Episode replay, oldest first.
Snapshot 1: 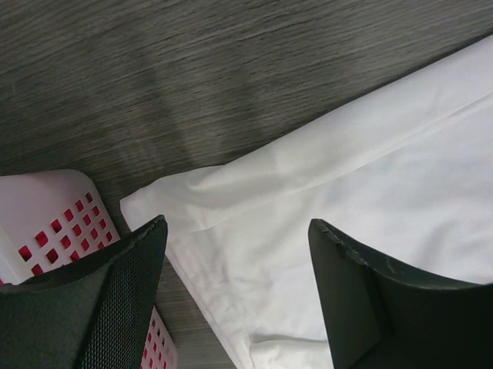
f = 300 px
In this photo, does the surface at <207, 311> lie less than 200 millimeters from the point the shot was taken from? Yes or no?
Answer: No
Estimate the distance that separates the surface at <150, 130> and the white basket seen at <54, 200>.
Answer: 70 millimeters
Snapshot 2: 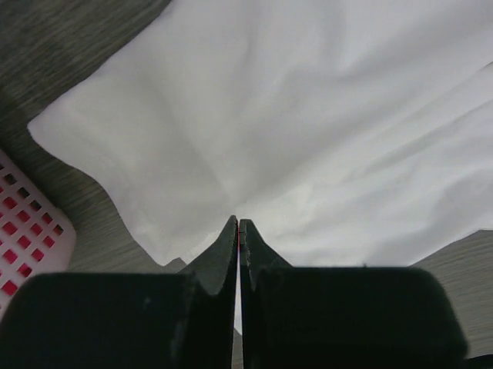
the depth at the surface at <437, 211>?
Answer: 185 millimeters
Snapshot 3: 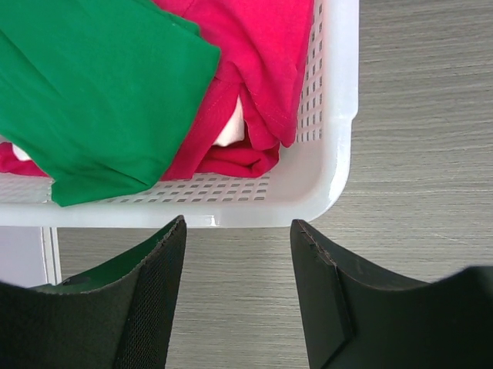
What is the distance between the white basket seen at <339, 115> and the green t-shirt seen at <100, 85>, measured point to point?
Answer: 144 millimeters
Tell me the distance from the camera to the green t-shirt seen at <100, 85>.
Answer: 185 millimeters
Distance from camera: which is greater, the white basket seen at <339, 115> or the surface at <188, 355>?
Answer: The surface at <188, 355>
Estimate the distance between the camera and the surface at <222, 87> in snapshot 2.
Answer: 166 millimeters
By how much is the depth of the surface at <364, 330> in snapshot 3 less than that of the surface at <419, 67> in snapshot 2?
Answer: 89 millimeters
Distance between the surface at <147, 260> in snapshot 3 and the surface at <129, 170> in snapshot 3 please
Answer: 140 millimeters
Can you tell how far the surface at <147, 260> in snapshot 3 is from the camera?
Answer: 90 millimeters
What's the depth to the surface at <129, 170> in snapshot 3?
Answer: 214 millimeters
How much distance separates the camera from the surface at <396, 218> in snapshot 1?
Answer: 192 millimeters
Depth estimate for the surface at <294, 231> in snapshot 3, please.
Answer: 136 millimeters
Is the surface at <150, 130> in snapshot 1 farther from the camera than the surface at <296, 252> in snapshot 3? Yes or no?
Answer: Yes
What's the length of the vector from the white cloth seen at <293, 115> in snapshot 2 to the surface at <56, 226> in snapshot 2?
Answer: 169 millimeters
